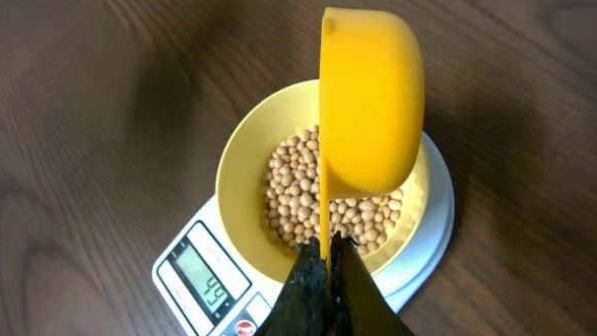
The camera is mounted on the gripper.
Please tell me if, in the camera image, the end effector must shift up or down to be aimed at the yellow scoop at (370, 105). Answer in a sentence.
Move up in the image.

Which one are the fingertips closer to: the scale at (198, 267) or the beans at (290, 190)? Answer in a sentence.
The beans, it's closer.

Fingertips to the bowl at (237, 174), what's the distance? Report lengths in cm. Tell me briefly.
Around 12.1 centimetres to the bowl at (237, 174).

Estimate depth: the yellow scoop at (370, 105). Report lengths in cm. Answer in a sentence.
Its depth is about 9.2 centimetres.

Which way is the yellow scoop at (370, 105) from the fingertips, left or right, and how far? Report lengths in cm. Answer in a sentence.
My estimate is 1.5 centimetres to the right.

